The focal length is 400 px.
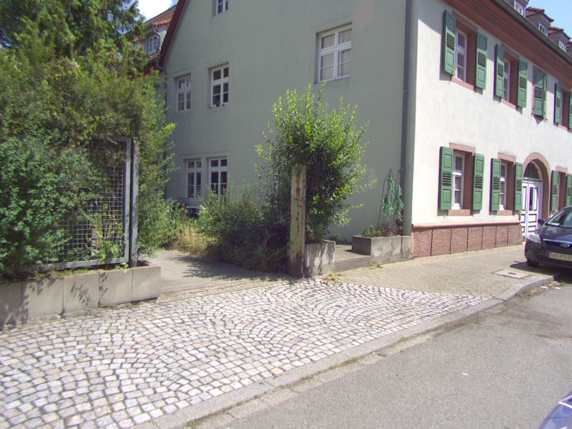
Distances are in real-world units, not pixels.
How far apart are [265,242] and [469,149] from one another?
728 cm

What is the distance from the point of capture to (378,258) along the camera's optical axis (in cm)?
871

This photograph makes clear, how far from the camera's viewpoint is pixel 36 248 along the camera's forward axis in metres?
3.91

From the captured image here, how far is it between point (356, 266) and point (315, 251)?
4.36 ft

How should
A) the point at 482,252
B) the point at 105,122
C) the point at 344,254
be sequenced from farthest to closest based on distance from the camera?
the point at 482,252, the point at 344,254, the point at 105,122

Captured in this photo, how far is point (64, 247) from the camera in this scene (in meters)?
4.90

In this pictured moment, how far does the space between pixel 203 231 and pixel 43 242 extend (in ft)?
12.4

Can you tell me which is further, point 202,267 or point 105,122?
point 202,267

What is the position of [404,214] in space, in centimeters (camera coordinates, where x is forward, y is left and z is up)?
(974, -282, 1)

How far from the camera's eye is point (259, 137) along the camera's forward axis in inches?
503

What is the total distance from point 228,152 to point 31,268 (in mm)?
10203

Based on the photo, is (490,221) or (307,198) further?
(490,221)

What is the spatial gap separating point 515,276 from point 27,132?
834 centimetres

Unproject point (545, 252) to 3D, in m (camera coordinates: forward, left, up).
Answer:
(9.04, -5.55, -0.77)

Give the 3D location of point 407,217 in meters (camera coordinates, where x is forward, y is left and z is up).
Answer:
(9.81, -2.90, -0.06)

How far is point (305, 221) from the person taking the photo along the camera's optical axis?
7.04 m

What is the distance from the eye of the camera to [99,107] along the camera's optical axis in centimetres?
447

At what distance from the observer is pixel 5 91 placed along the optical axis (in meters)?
3.71

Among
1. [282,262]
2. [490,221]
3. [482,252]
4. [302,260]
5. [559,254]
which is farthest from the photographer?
[490,221]

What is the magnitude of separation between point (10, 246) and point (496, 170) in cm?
1298

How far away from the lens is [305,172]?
7.43 meters

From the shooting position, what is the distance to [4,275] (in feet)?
13.3

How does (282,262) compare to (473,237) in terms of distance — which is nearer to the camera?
(282,262)
